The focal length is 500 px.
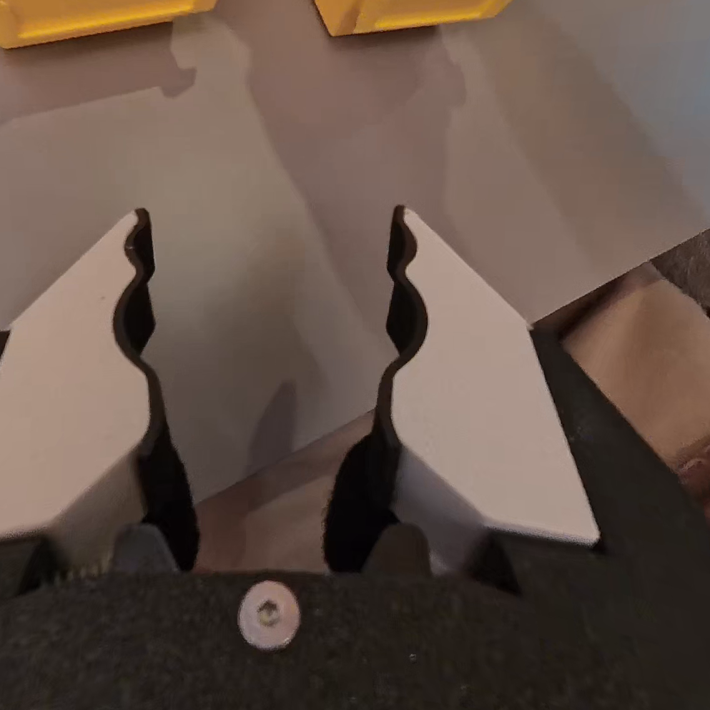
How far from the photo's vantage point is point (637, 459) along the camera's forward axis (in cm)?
8.0

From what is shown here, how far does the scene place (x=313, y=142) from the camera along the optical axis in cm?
23.5

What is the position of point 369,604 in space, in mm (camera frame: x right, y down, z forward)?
(0, 24, 57)

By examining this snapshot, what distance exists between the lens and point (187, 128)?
20.8cm

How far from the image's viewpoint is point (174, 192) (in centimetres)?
20.2

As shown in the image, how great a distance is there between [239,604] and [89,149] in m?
0.201

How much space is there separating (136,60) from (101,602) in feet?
0.760

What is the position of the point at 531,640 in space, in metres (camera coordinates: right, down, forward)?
(0.016, 0.026, 0.057)

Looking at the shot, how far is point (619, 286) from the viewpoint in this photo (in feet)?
1.277

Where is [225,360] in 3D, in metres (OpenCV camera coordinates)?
(-0.054, 0.000, 0.203)

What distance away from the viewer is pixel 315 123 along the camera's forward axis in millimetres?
237

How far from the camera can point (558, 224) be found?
29.5cm

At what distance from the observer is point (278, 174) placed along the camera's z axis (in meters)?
0.225

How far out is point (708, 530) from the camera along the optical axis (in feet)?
0.241
